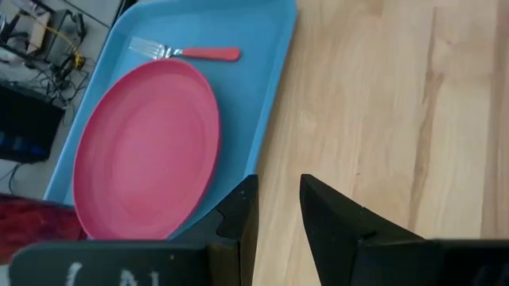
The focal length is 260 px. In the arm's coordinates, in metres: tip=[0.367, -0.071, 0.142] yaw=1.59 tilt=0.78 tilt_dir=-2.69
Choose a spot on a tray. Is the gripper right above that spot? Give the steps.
Tray: at (246, 24)
Where the gripper would land: (330, 215)
Gap right in the picture: about -0.085 m
Gap up in the picture: about 0.256 m
Picture right, in the arm's axes = (cos(yaw), sin(yaw)) = (cos(1.59), sin(1.59)) = (-0.019, 1.000)
Picture up, in the arm's axes = (-sin(yaw), cos(yaw)) = (-1.000, -0.019)
Move = gap right * picture right + gap up * picture up = -0.085 * (-0.019, 1.000) + 0.256 * (-1.000, -0.019) = (-0.254, -0.090) m
New position = tip + move = (0.367, -0.071) + (-0.254, -0.090) = (0.113, -0.161) m
Distance to move = sqrt((-0.254)^2 + (-0.090)^2) = 0.269 m
Lined up (within 0.02 m)? 0.269 >= 0.02, so no
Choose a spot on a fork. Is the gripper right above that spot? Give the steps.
Fork: at (151, 48)
Where the gripper would land: (330, 215)
Gap right in the picture: about -0.263 m
Gap up in the picture: about 0.278 m
Picture right, in the arm's axes = (cos(yaw), sin(yaw)) = (cos(1.59), sin(1.59)) = (-0.019, 1.000)
Picture up, in the arm's axes = (-sin(yaw), cos(yaw)) = (-1.000, -0.019)
Move = gap right * picture right + gap up * picture up = -0.263 * (-0.019, 1.000) + 0.278 * (-1.000, -0.019) = (-0.273, -0.268) m
New position = tip + move = (0.367, -0.071) + (-0.273, -0.268) = (0.094, -0.339) m
Distance to move = sqrt((-0.273)^2 + (-0.268)^2) = 0.383 m
Lined up (within 0.02 m)? 0.383 >= 0.02, so no
